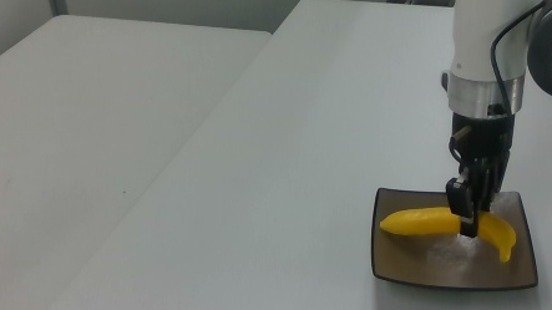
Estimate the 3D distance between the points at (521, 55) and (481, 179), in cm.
16.8
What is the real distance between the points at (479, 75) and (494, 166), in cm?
14.7
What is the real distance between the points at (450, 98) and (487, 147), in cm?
7.6
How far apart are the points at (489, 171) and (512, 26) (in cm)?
19.4
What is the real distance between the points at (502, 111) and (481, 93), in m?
0.032
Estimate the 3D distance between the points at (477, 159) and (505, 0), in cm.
20.5
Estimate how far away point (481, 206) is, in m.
1.034
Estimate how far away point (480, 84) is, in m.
0.893
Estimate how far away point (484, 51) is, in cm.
87.5
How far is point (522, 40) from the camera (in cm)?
87.6
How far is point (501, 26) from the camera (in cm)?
85.6
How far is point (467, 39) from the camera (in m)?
0.878
